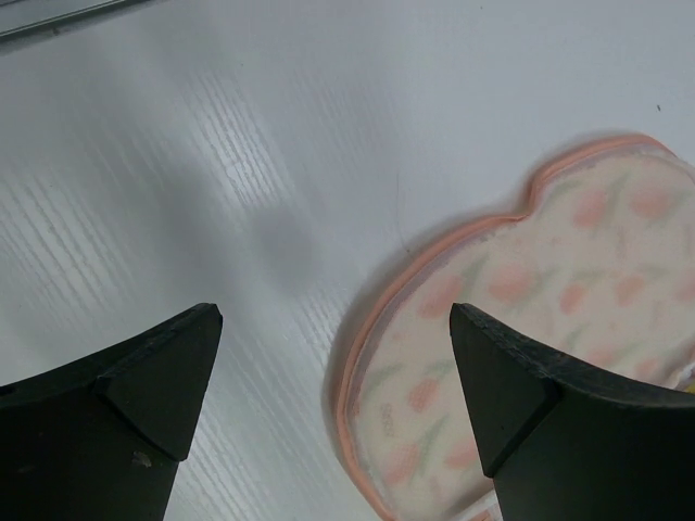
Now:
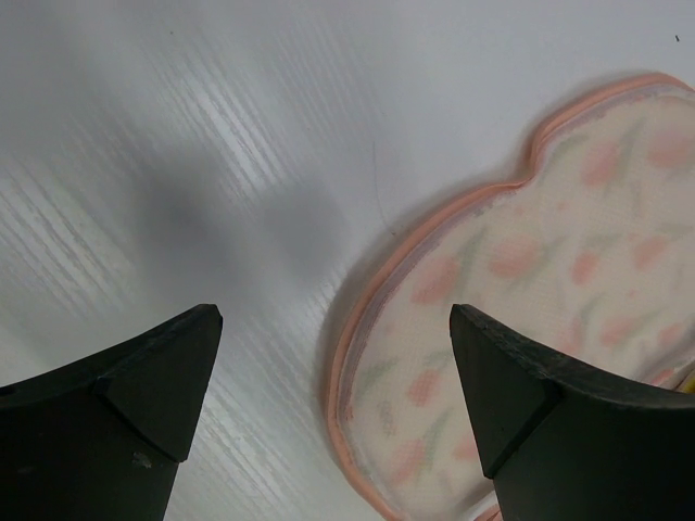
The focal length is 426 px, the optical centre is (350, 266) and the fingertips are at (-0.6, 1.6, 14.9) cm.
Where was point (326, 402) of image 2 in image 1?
[336, 397]
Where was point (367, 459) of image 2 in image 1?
[368, 456]
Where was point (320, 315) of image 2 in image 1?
[338, 318]
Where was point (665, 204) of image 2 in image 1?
[644, 249]
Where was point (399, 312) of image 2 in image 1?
[407, 322]
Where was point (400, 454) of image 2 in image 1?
[396, 456]
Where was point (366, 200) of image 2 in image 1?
[387, 219]
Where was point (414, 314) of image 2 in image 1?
[419, 325]
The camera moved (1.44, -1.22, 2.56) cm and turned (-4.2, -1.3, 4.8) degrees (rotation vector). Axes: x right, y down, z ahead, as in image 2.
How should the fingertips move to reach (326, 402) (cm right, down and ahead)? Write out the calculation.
Same point in image 1: (336, 397)
Lens distortion: small
Corrected for the turn = (336, 397) rotated by (4.2, 1.3, -4.8) degrees = (355, 364)
Shift in y = 364 - 402 = -38 px
Pixels from centre = 364 - 266 = 98 px
Depth = (focal length * move down - pixels from centre * move ahead) / shift = (426 * (-1.22) - 98 * 2.56) / (-38) = (-519.72 - 250.88) / (-38) = -770.6 / (-38) = 20.3 cm
Right of the camera = (x - centre x) * depth / focal length = (326 - 350) * 20.3 / 426 = -1.1 cm
Down from the camera = (y - centre y) * depth / focal length = (402 - 266) * 20.3 / 426 = 6.5 cm
Offset = (right, down, depth) - fingertips = (-1.1, 6.5, 20.3) - (-0.6, 1.6, 14.9) = (-0.5, 4.9, 5.4) cm
Between the fingers? no
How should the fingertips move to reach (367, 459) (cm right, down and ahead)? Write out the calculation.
Same point in image 1: (368, 456)
Lens distortion: small
Corrected for the turn = (368, 456) rotated by (4.2, 1.3, -4.8) degrees = (391, 418)
Shift in y = 418 - 459 = -41 px
Pixels from centre = 418 - 266 = 152 px
Depth = (focal length * move down - pixels from centre * move ahead) / shift = (426 * (-1.22) - 152 * 2.56) / (-41) = (-519.72 - 389.12) / (-41) = -908.84 / (-41) = 22.2 cm
Right of the camera = (x - centre x) * depth / focal length = (367 - 350) * 22.2 / 426 = 0.9 cm
Down from the camera = (y - centre y) * depth / focal length = (459 - 266) * 22.2 / 426 = 10.1 cm
Offset = (right, down, depth) - fingertips = (0.9, 10.1, 22.2) - (-0.6, 1.6, 14.9) = (1.5, 8.5, 7.3) cm
Between the fingers? no
